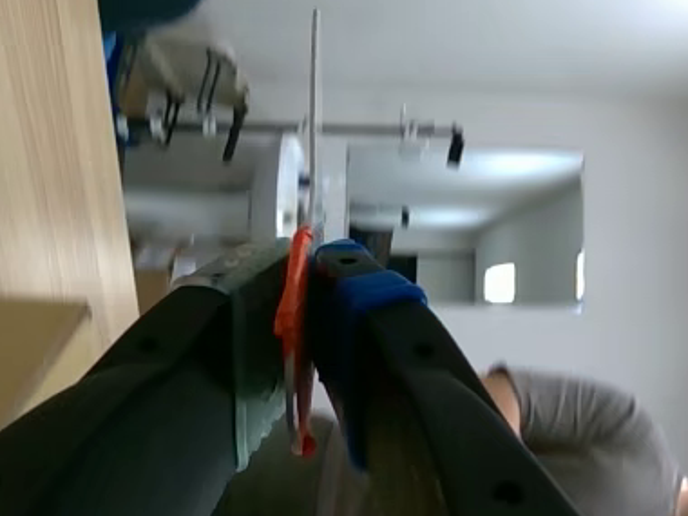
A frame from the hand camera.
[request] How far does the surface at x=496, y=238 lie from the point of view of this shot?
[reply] 2.92 meters, roughly.
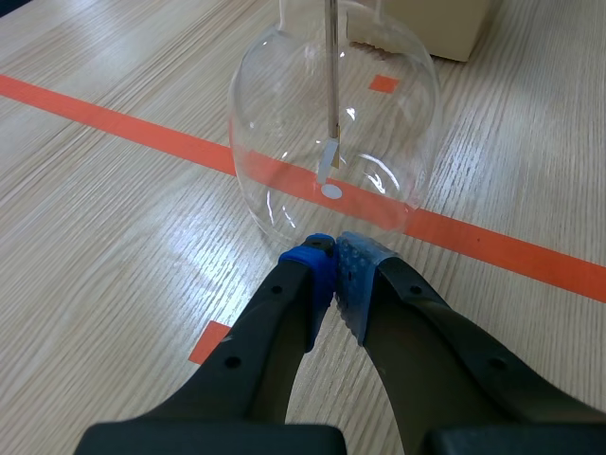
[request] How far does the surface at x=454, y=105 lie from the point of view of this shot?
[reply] 0.25 meters, roughly.
